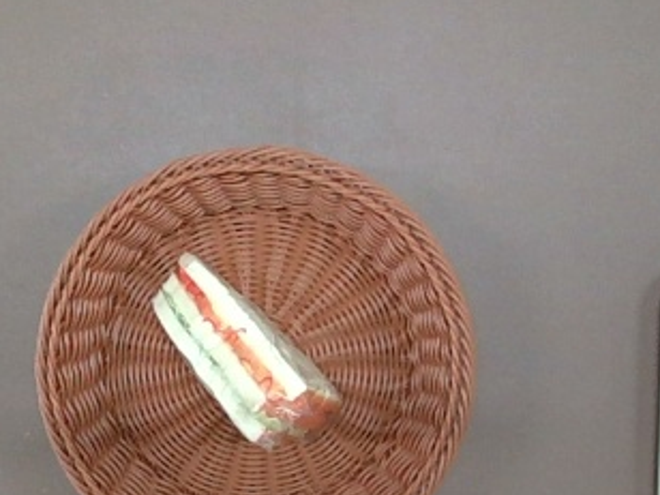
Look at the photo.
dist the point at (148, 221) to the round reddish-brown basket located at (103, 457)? 0.168 m.
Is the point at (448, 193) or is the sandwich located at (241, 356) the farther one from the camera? The point at (448, 193).
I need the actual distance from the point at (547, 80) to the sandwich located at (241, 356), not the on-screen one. 0.301 m.
